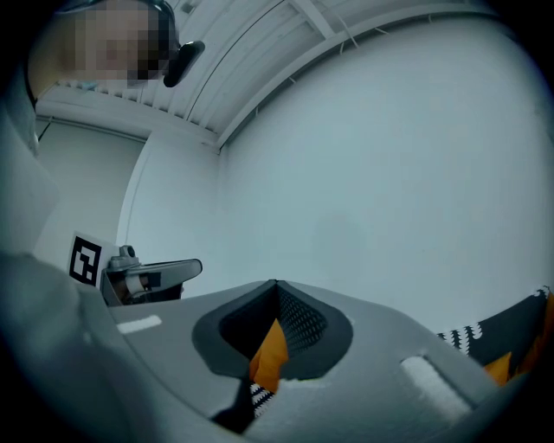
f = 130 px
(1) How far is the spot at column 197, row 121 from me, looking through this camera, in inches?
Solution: around 53.6 in
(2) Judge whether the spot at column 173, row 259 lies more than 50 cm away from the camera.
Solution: yes
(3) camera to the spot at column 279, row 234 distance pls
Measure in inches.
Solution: around 32.9 in
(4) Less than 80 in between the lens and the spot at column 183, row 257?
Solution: yes
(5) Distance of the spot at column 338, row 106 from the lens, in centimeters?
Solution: around 64.4 cm
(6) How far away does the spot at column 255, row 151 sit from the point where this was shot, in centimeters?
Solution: around 115.9 cm
